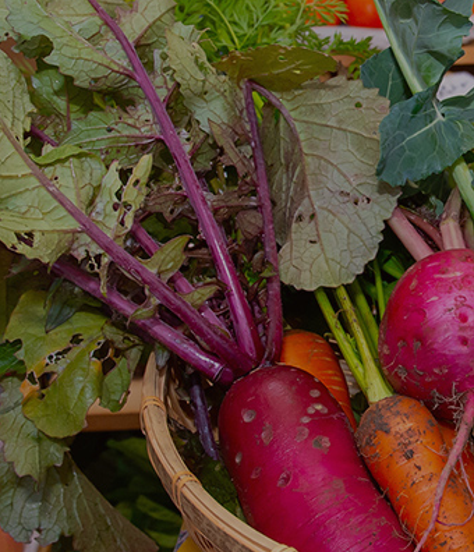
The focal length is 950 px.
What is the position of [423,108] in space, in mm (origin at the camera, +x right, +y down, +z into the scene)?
(150, -135, 753)

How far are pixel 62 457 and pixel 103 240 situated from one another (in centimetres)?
17

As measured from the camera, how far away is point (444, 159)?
744 mm

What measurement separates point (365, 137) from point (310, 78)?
0.06m

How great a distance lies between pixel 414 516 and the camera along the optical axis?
0.69 m

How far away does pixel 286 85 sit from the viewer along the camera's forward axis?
0.73 metres

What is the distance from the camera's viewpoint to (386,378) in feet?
2.54

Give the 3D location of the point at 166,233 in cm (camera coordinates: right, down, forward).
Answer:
(-6, -4, 81)

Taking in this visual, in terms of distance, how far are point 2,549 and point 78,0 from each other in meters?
0.68

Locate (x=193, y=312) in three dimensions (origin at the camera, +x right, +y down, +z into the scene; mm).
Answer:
(-32, 26, 711)

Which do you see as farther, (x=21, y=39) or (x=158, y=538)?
(x=158, y=538)

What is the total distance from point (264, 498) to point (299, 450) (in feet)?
0.14

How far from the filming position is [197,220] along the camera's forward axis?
776 millimetres

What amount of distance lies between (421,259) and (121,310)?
233 mm

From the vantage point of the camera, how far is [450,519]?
27.0 inches

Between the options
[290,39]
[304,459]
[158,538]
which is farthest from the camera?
[158,538]

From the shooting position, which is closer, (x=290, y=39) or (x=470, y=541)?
(x=470, y=541)

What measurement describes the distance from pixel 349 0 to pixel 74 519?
93 cm

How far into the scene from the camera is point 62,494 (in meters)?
0.76

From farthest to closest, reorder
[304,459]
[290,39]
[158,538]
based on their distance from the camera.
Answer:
1. [158,538]
2. [290,39]
3. [304,459]

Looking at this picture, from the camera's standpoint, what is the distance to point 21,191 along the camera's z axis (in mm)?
675

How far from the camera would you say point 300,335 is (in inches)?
31.9

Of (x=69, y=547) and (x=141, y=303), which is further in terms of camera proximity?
(x=69, y=547)
